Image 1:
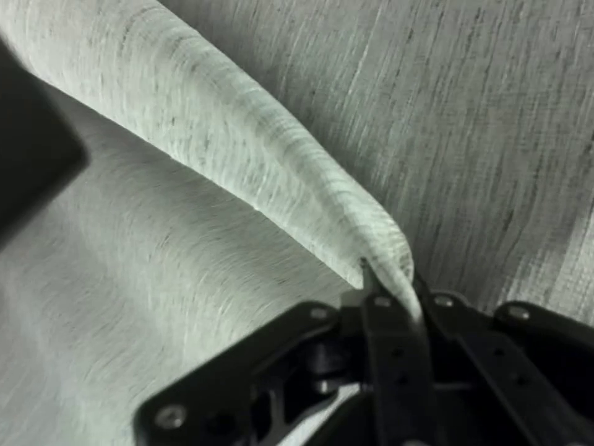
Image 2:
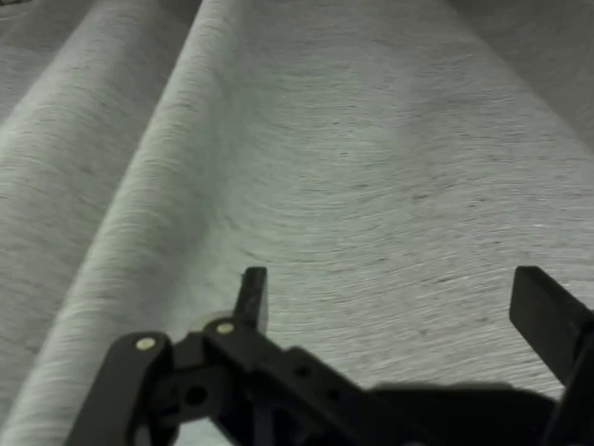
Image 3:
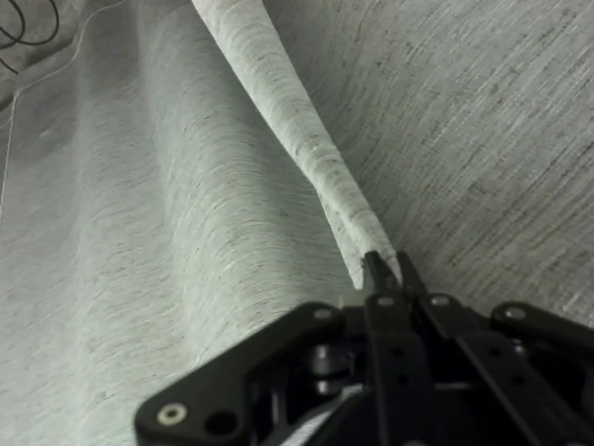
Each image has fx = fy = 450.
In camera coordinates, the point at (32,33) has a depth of 143 centimeters.
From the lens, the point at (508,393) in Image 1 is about 8 centimeters away.
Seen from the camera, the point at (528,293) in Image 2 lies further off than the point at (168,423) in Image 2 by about 4 centimeters.
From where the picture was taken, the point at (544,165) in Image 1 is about 17 centimeters away.
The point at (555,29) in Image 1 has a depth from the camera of 17 centimeters.
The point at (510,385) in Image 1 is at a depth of 9 centimeters.
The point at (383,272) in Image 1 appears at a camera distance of 15 centimeters.
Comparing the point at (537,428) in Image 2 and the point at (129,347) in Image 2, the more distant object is the point at (129,347) in Image 2.
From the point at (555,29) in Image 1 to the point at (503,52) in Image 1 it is 2 centimeters.
